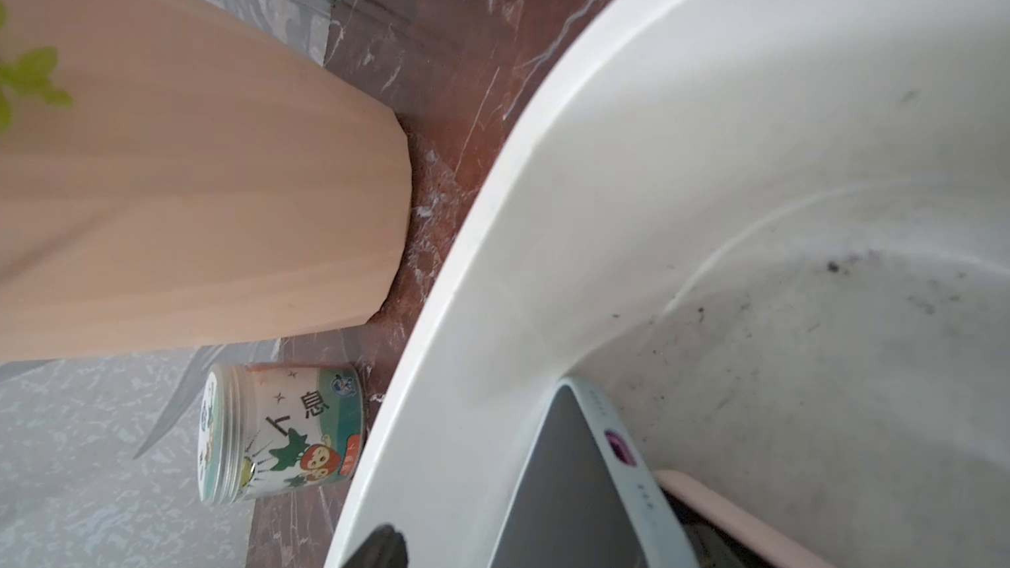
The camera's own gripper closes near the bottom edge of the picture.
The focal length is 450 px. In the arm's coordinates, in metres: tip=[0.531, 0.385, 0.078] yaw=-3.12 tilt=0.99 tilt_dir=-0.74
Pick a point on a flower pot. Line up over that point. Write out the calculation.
Flower pot: pixel (193, 208)
Going straight down, the gripper lands at: (688, 490)
Gap right in the picture ≈ -0.168 m
Gap up in the picture ≈ 0.098 m
Picture right, in the arm's axes = (cos(yaw), sin(yaw)) = (cos(-3.12), sin(-3.12)) = (-1.000, -0.022)
Picture up, in the arm's axes = (-sin(yaw), cos(yaw)) = (0.022, -1.000)
Move = gap right × picture right + gap up × picture up = -0.168 × (-1.000, -0.022) + 0.098 × (0.022, -1.000) = (0.170, -0.094) m
Target = tip + move = (0.531, 0.385) + (0.170, -0.094) = (0.701, 0.291) m
Distance to move = √(0.170² + (-0.094)²) = 0.194 m
Lined up before the move (within 0.02 m)? 0.194 ≥ 0.02, so no
